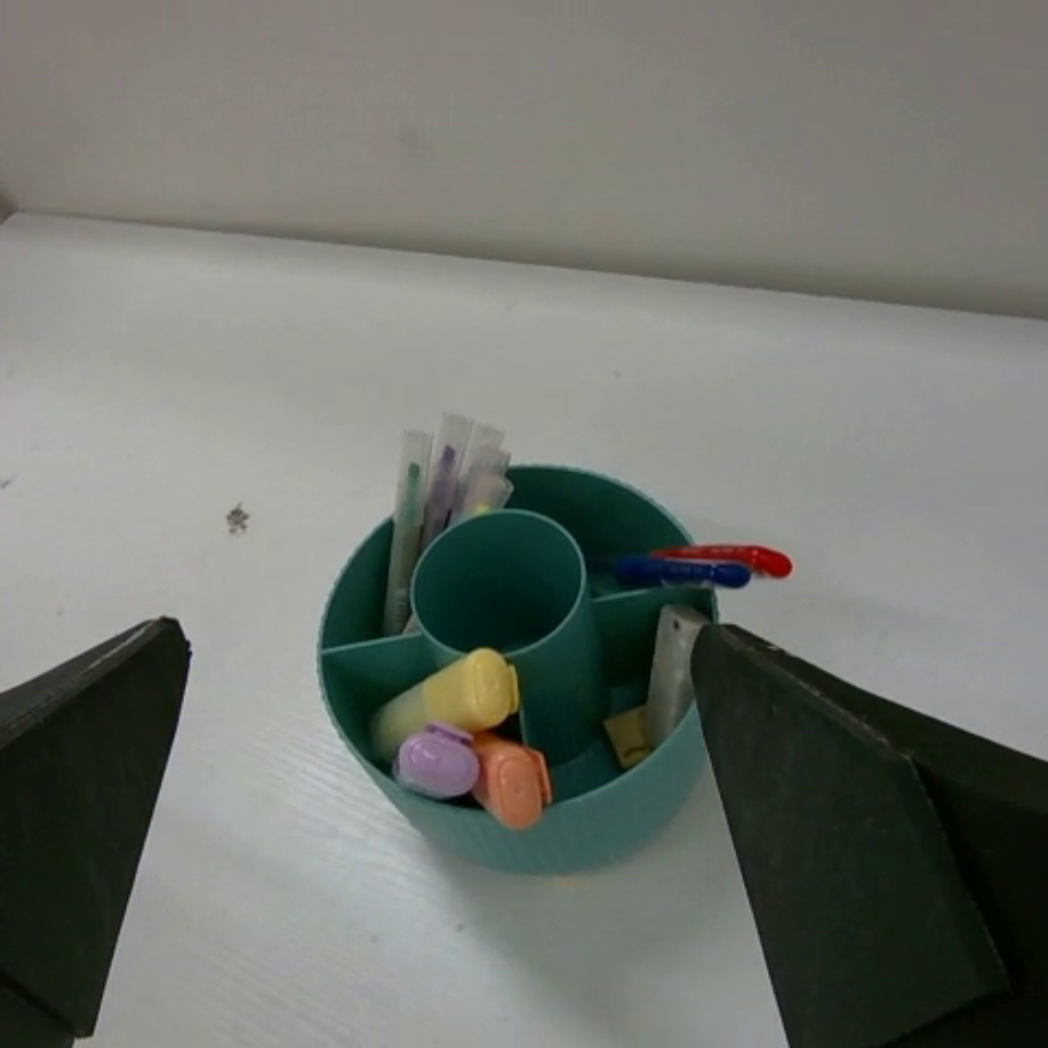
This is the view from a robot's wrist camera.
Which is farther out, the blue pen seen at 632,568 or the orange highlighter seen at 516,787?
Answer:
the blue pen
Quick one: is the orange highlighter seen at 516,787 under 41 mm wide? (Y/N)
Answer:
Y
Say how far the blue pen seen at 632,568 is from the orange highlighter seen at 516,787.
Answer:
10.3 cm
